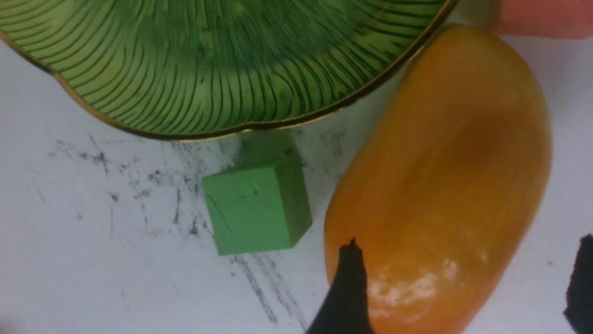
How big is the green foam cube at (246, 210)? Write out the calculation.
Actual size: about 4.5 cm
Opposite edges: (211, 218), (307, 198)
Apparent size = sqrt((307 - 211)^2 + (218 - 198)^2) = 98 px
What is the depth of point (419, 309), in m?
0.136
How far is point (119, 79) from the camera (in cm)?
19.3
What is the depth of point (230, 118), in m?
0.172
